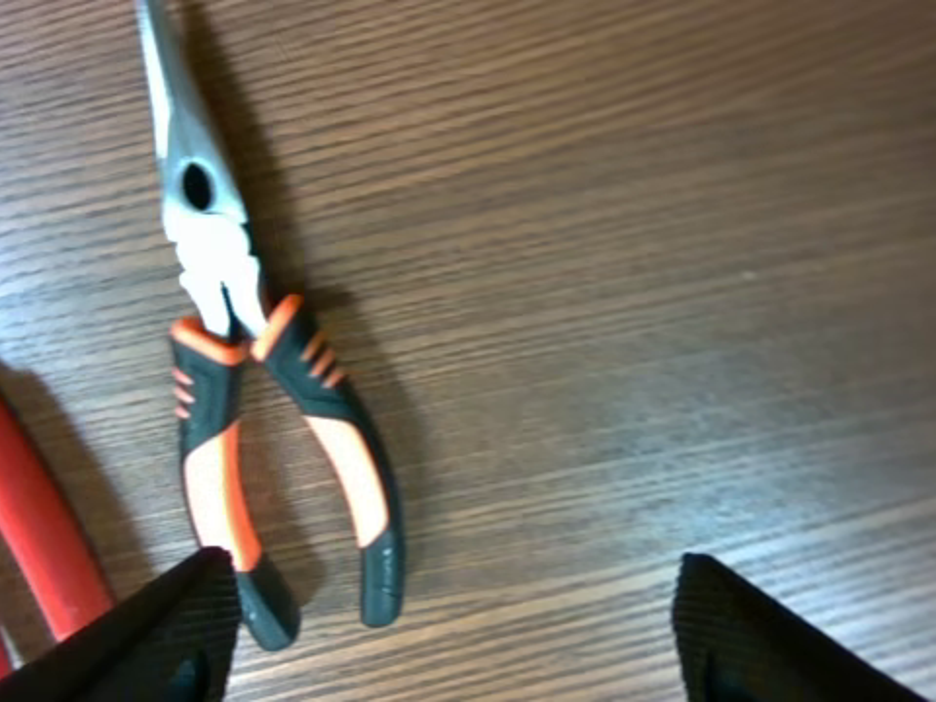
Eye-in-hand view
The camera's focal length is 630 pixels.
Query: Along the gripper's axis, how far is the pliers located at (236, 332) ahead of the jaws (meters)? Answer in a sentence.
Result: Along where the gripper points, the separation between its tips and the pliers located at (236, 332) is 0.069 meters.
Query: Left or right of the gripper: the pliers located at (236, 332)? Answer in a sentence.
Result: Compared with the jaws, the pliers located at (236, 332) is off to the left.
